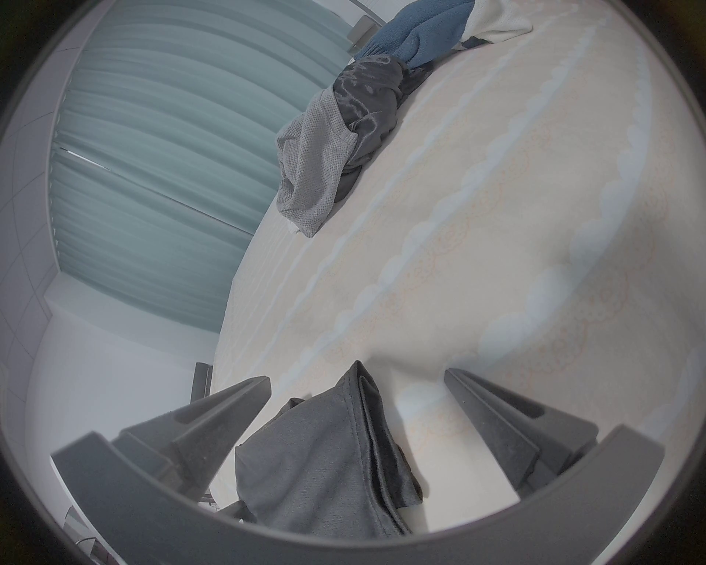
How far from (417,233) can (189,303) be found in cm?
253.2

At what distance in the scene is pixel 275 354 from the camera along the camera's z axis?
23.9 centimetres

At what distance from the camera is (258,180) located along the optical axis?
1.205 metres

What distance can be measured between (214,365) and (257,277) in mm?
762

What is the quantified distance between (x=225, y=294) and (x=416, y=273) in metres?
2.229

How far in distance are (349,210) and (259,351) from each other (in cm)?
26.6

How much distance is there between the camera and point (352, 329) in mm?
143

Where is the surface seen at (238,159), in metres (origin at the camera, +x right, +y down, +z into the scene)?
(-0.797, -0.865, 1.065)

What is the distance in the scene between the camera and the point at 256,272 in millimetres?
544

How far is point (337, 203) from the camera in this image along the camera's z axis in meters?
0.243

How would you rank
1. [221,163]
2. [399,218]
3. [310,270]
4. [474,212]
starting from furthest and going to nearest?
1. [221,163]
2. [310,270]
3. [399,218]
4. [474,212]

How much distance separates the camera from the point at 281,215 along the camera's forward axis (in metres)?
0.571

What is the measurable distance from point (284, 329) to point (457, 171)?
24.9cm

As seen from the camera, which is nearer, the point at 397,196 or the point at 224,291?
the point at 397,196

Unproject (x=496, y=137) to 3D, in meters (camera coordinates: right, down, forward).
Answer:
(0.099, -0.100, 0.091)

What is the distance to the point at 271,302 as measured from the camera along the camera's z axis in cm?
32.4

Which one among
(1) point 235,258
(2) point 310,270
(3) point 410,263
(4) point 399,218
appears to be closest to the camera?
(3) point 410,263

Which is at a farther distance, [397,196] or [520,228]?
[397,196]

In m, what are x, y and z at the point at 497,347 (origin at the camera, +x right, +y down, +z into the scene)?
(0.062, 0.028, 0.068)

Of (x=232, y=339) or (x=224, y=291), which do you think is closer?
(x=232, y=339)

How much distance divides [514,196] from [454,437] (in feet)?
0.402

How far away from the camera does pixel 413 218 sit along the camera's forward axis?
0.131 meters

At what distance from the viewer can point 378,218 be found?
0.162 metres
